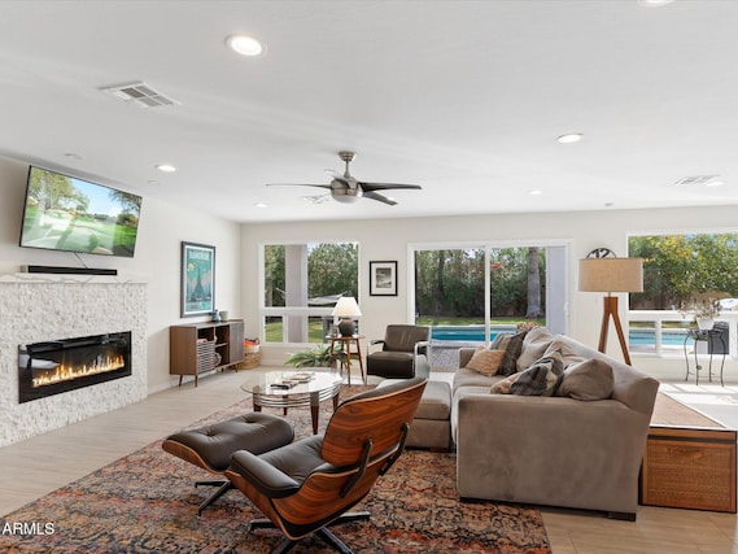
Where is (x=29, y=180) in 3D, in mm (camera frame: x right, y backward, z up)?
(-2970, -3944, 839)

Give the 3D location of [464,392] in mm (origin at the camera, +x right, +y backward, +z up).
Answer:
(793, -3661, -952)

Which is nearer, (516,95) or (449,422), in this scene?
(516,95)

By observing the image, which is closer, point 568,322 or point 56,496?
point 56,496

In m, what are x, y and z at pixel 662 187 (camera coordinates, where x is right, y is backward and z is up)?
(3.34, -5.02, 1.02)

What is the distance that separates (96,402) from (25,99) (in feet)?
10.8

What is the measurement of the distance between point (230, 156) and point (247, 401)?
2.85 metres

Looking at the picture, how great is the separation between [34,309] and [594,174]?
5.53 meters

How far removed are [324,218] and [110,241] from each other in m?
3.26

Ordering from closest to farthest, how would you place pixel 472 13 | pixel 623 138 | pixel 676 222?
pixel 472 13 → pixel 623 138 → pixel 676 222

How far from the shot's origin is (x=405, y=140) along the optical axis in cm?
344

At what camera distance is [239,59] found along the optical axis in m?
2.21

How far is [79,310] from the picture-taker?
4.65 metres

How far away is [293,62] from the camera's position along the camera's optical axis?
225 centimetres

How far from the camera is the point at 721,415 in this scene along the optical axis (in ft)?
14.8

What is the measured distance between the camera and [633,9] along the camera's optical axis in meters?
1.77

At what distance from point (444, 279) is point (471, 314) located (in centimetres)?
72

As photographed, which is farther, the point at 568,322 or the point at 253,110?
the point at 568,322

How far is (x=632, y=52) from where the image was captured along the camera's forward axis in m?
2.10

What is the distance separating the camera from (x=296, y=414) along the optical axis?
472 centimetres

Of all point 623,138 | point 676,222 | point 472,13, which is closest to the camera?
point 472,13

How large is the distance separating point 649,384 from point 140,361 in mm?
5283

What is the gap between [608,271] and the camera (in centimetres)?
357
